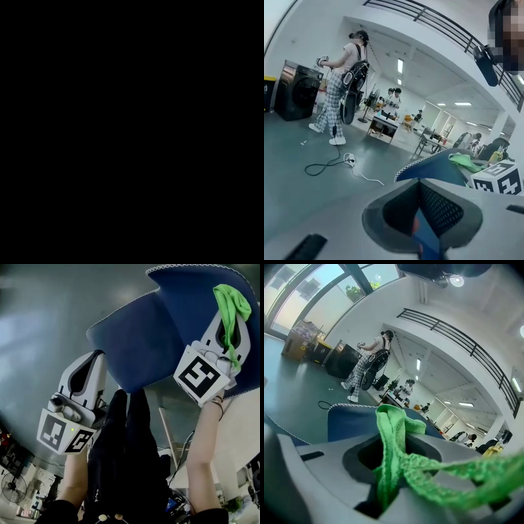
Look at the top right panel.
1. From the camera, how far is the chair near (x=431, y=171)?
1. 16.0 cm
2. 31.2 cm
2
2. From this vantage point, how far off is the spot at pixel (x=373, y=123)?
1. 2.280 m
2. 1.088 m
1
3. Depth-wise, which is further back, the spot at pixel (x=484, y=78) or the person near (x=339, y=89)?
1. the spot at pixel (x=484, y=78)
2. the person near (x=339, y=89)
1
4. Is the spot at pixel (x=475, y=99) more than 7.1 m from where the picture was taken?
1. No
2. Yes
1
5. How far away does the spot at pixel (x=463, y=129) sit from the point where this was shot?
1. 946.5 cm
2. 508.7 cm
2
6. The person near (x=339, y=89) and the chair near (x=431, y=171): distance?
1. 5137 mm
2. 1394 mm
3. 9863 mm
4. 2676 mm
2
